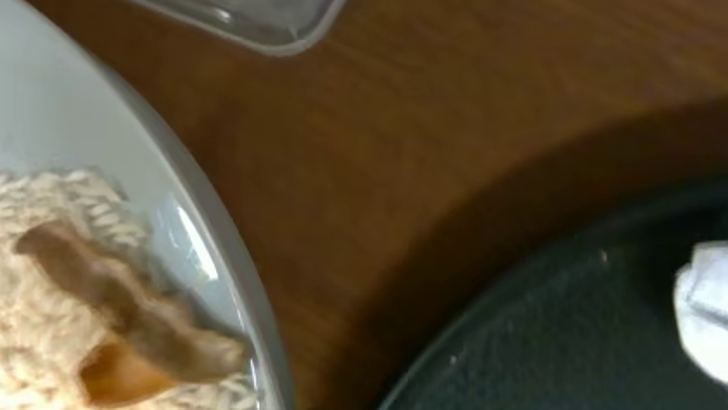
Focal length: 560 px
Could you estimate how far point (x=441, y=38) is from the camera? 235 mm
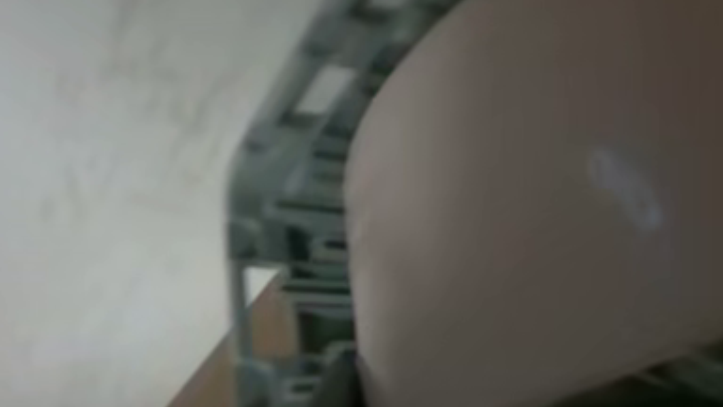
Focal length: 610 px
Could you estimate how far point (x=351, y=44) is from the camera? 341 mm
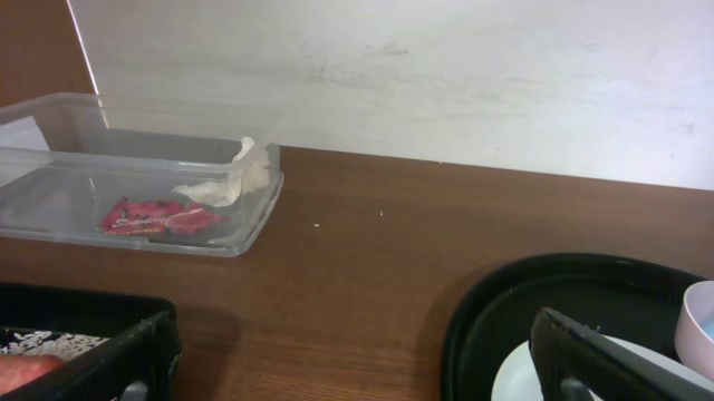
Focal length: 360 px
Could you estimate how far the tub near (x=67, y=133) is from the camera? 566 mm
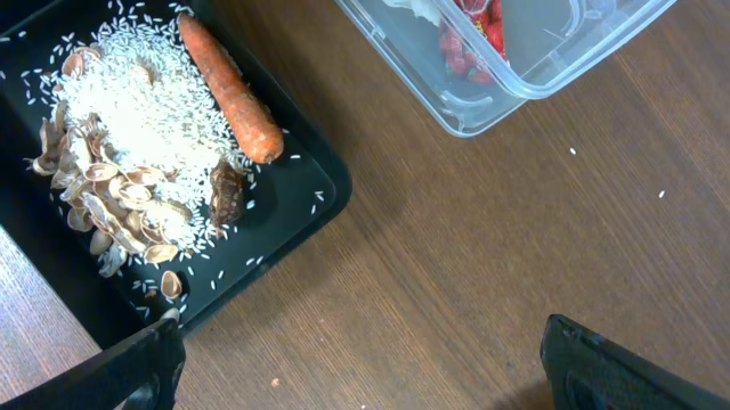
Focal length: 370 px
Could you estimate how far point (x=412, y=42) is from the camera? 298 mm
